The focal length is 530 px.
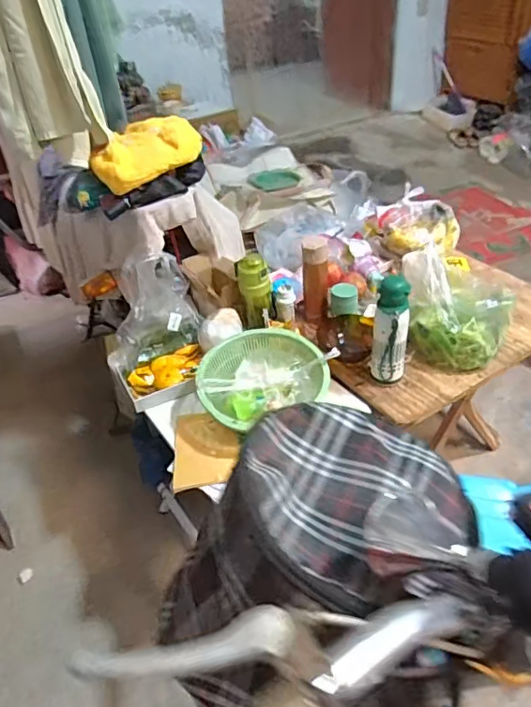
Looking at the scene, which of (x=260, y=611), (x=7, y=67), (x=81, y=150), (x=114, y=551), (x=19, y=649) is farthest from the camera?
(x=114, y=551)

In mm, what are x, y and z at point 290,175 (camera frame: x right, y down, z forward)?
(95, -682, 2051)

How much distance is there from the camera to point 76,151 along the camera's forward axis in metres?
1.154

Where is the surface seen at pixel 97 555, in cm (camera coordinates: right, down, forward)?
(-46.7, 56.0, 148.1)

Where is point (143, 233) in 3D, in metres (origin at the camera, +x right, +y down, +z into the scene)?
(-0.279, -0.273, 1.219)

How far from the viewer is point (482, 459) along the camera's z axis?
1615mm

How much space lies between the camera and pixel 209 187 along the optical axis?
6.762 ft

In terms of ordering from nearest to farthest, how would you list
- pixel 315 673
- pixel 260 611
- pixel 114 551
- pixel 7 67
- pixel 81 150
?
pixel 315 673
pixel 260 611
pixel 7 67
pixel 81 150
pixel 114 551

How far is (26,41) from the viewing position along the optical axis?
1.003m

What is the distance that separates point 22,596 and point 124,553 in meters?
0.272

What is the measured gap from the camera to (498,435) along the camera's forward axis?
1633mm

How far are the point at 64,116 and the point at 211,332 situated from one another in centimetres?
53.0

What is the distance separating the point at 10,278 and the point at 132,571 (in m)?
1.608

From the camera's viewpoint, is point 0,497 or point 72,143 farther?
point 0,497

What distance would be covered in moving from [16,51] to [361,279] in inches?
35.53

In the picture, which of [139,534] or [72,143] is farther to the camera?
[139,534]

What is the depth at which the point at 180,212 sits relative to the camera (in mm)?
1217

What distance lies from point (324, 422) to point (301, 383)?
1.778 ft

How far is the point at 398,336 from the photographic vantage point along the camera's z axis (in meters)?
1.082

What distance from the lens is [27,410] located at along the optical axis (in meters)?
1.973

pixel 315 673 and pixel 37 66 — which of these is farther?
pixel 37 66

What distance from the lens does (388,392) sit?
3.769 ft

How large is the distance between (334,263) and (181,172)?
1.526 ft
